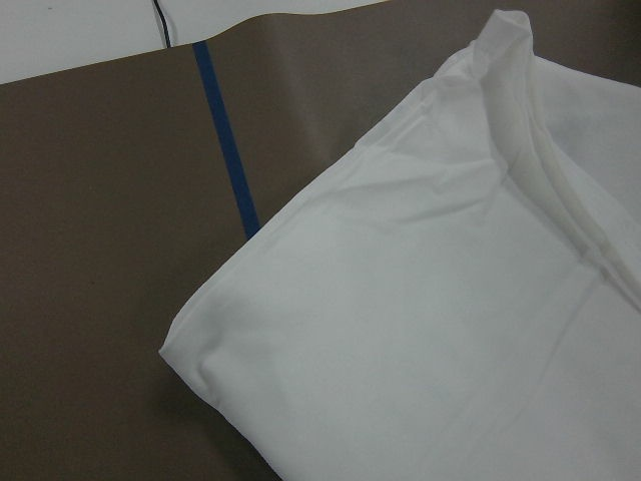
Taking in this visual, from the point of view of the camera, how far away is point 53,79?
32.9 centimetres

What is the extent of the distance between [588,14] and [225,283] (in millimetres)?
347

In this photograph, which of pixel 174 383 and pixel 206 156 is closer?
pixel 174 383

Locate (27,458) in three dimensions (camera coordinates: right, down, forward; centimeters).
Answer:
(-15.9, 11.6, 25.0)

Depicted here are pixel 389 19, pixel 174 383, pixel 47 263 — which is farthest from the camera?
pixel 389 19

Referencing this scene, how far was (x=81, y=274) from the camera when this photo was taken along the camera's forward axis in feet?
0.93

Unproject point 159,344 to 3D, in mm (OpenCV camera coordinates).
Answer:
(-94, 59, 272)

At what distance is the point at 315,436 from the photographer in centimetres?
25.7

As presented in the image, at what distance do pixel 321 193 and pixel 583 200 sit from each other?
0.17 meters

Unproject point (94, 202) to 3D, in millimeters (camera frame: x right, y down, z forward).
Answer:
(-145, -26, 299)

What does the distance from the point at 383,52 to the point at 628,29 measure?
196 mm

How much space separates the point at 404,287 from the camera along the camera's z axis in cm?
28.6

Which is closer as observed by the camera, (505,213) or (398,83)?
(505,213)

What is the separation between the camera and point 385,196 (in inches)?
11.85

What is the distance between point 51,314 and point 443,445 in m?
0.24

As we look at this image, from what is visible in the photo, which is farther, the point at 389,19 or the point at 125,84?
the point at 389,19

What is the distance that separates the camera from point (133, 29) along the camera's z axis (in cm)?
46.5

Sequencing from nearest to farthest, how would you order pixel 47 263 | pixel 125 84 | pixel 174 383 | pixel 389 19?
1. pixel 174 383
2. pixel 47 263
3. pixel 125 84
4. pixel 389 19

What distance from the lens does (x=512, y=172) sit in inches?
12.40

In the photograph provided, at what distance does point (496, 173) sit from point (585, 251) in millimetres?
75

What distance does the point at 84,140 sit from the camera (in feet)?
1.03

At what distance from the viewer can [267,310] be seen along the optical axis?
0.27 metres

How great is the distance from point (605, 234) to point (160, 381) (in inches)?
11.44
